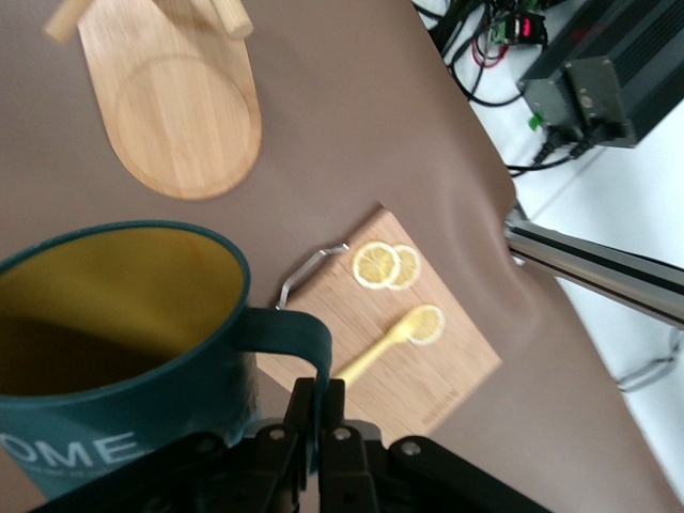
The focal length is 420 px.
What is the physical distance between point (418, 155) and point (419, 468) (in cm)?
43.1

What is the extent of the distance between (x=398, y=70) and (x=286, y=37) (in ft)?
0.411

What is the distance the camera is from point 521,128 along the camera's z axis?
21.56 inches

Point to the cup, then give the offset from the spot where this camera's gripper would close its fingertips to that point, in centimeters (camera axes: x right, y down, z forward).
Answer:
(118, 353), offset (-8.2, -2.5, 0.3)

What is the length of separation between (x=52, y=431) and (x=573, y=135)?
23.23 inches

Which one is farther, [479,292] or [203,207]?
[479,292]

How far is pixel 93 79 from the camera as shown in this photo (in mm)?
348

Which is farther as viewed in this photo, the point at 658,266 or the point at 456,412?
the point at 456,412

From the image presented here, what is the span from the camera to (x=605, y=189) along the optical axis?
0.645 m

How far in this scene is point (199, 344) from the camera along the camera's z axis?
11.2 centimetres

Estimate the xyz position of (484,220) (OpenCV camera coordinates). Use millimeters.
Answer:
(184, -53, 546)

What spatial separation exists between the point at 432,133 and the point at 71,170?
0.376 metres

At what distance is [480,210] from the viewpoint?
0.538 metres

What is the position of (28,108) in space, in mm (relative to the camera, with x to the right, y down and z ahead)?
(-267, -129, 346)

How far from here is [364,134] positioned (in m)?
0.461

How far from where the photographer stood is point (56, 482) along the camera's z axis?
0.114 meters

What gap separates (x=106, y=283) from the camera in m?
0.156

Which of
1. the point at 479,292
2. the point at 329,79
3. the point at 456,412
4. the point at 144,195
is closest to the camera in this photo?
the point at 144,195
